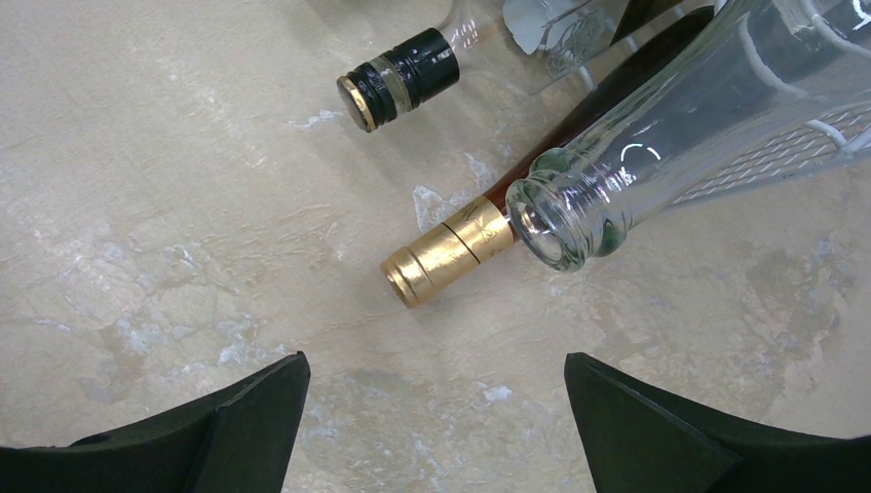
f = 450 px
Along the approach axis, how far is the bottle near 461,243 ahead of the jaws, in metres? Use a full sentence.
In the pointing direction, the distance still to close between the jaws and the bottle near 461,243 is 0.079 m.

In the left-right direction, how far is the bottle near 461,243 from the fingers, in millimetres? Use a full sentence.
The sideways correction needed to align the end effector with the bottle near 461,243 is 12 mm right.

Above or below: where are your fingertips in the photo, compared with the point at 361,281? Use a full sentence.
In the photo, the fingertips are below the point at 361,281.

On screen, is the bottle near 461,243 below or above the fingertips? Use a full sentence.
In the image, the bottle near 461,243 is above the fingertips.

